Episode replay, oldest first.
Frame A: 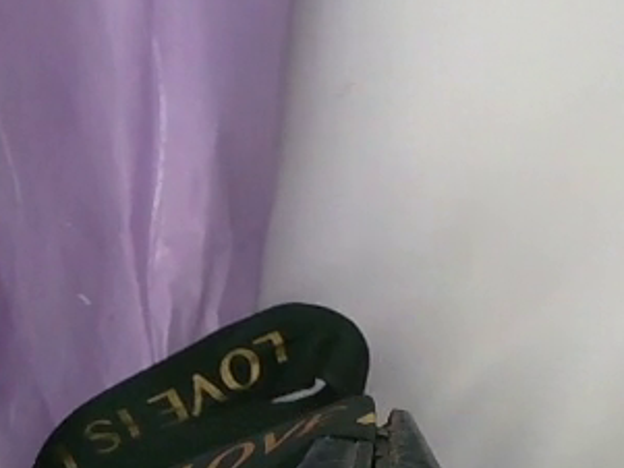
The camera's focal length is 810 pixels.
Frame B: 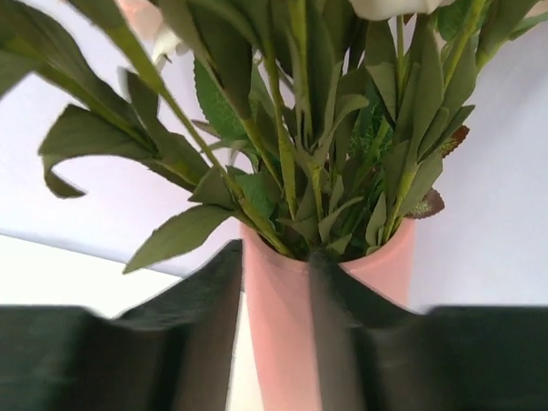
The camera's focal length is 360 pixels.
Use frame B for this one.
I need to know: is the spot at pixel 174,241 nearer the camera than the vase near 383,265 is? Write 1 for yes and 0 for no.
1
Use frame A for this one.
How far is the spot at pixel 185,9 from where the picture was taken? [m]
0.253m.
